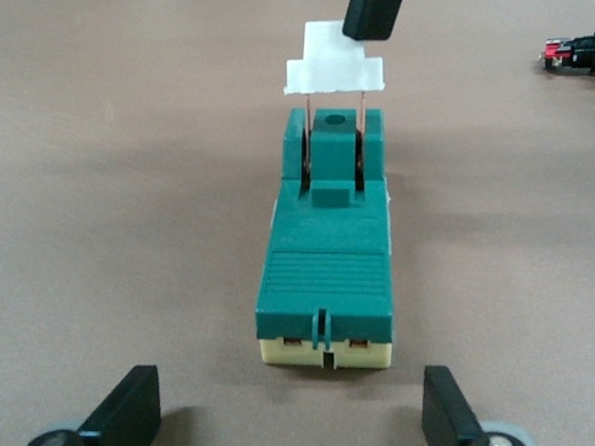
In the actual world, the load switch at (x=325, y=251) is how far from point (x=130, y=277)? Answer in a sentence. That's roughly 9.1 centimeters.
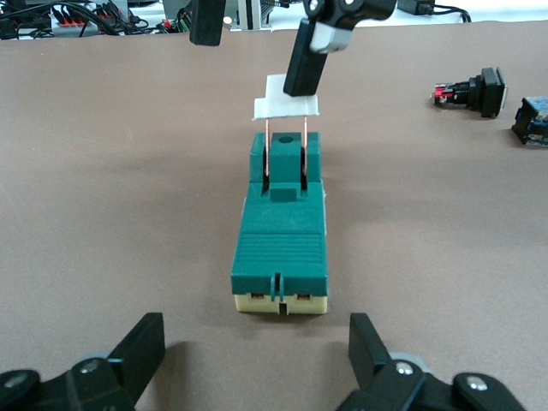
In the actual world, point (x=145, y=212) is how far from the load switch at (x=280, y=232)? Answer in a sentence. That's roughly 11.2 centimeters.
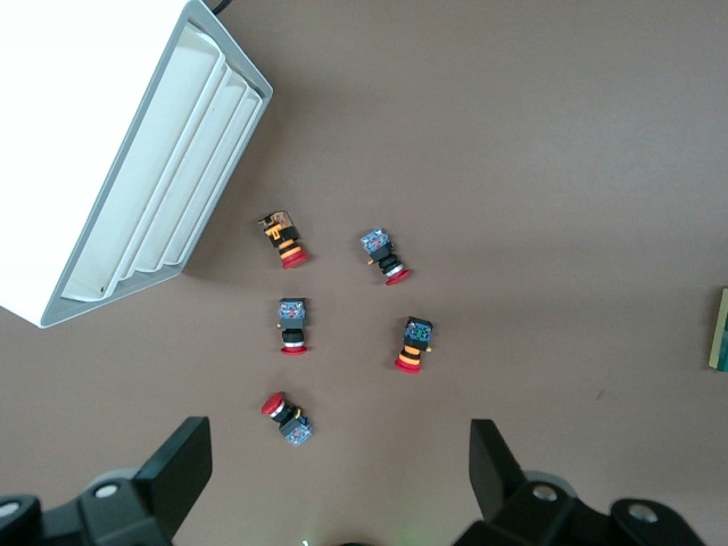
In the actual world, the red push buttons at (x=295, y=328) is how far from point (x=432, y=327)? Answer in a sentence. That's roughly 19.9 centimeters.
